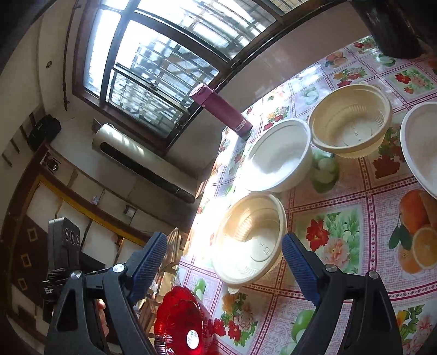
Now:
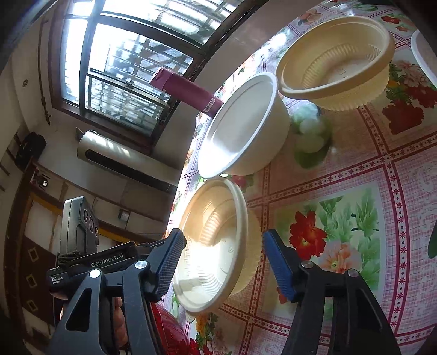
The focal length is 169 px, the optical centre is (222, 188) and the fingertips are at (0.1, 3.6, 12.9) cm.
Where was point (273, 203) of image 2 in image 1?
[296, 213]
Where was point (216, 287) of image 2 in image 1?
[248, 271]
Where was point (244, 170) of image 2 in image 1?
[280, 189]
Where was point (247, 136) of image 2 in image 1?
[277, 162]
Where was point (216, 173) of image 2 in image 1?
[263, 189]
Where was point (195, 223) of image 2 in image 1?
[232, 223]
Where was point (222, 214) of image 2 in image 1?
[255, 218]
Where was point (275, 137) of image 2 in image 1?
[303, 170]
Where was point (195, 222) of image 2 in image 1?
[233, 222]
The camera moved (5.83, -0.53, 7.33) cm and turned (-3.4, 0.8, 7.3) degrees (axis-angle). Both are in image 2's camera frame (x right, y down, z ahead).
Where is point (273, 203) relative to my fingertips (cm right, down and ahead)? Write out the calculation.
Same point in image 1: (296, 213)
Lens distortion: too large to triangulate
Depth: about 15.7 cm
Right of the camera: about 4.9 cm
Down from the camera: about 1.5 cm
Offset = (right, down, depth) - fingertips = (4.9, 1.5, 15.7) - (0.1, 3.6, 12.9) = (4.8, -2.1, 2.8) cm
Would closing now pinch that exact spot? no
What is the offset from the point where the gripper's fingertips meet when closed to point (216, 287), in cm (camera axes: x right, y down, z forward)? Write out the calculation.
Same point in image 1: (248, 271)
Lens distortion: too large to triangulate
Depth: about 16.9 cm
Right of the camera: about -0.7 cm
Down from the camera: about 11.4 cm
Offset = (right, down, depth) - fingertips = (-0.7, 11.4, 16.9) - (0.1, 3.6, 12.9) = (-0.8, 7.8, 4.0) cm
Would closing now pinch that exact spot? no
